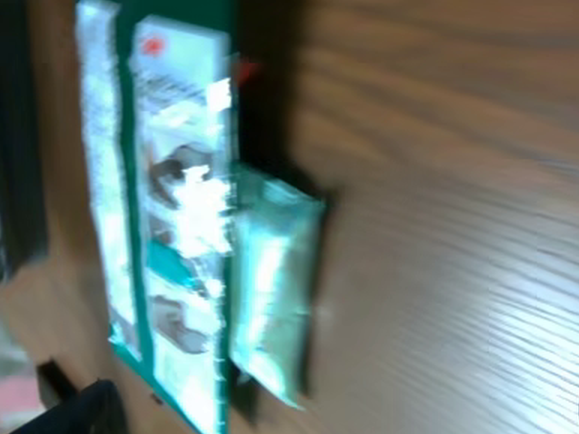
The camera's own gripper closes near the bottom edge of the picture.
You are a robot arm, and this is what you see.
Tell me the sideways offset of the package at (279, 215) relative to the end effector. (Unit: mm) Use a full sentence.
The lateral offset of the package at (279, 215) from the gripper fingertips is 30mm to the left.
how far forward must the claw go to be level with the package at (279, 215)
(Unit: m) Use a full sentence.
Along the gripper's pointing direction, the package at (279, 215) lies ahead of the fingertips by 0.141m.
